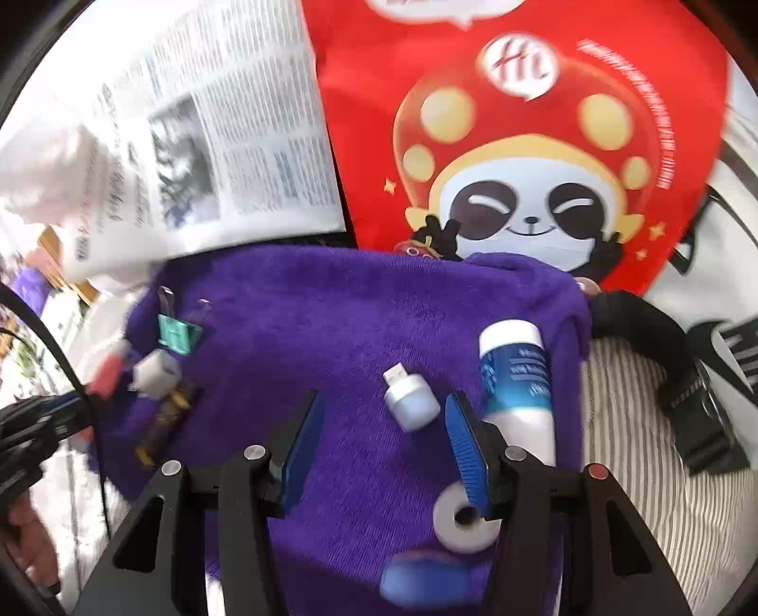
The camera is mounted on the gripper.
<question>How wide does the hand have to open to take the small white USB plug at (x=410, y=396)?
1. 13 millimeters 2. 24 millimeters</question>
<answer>2</answer>
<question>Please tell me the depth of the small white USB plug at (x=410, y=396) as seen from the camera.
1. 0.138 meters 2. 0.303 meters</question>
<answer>1</answer>
